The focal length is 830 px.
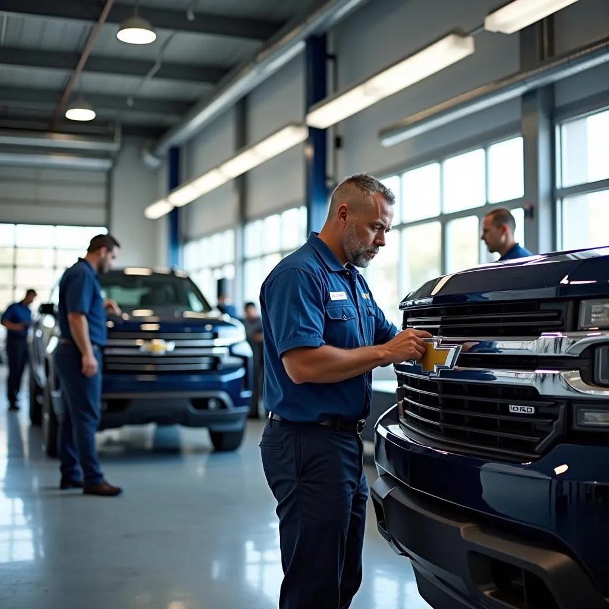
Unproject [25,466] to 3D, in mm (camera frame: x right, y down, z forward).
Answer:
(-2281, 1327, 6789)

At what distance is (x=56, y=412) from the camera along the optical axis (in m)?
6.86

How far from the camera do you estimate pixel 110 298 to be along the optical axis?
759 centimetres

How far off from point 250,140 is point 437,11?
700 cm

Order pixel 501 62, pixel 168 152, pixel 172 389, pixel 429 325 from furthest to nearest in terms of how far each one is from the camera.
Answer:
pixel 168 152
pixel 501 62
pixel 172 389
pixel 429 325

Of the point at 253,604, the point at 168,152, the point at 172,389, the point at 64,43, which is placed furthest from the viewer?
the point at 168,152

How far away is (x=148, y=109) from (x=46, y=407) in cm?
1300

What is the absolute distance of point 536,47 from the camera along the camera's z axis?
8.13m

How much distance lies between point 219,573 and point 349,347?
1.81 meters

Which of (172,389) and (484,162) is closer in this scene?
(172,389)

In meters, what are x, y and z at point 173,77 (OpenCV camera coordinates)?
(-2.52, -4.39, 16.03)

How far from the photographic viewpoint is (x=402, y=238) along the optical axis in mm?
11672

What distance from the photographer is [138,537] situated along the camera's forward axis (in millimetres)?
4516

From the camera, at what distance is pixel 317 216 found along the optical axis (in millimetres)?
12383

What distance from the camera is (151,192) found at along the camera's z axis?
22.8 metres

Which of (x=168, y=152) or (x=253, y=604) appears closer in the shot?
(x=253, y=604)

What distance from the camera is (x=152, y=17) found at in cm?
1270

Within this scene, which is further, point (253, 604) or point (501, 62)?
point (501, 62)

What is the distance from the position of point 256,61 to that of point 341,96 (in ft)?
10.8

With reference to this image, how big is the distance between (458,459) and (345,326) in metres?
0.60

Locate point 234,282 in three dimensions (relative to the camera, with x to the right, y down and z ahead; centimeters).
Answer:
(-146, -45, 1736)

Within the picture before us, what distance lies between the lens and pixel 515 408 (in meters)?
1.98

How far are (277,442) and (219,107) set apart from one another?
13.8 m
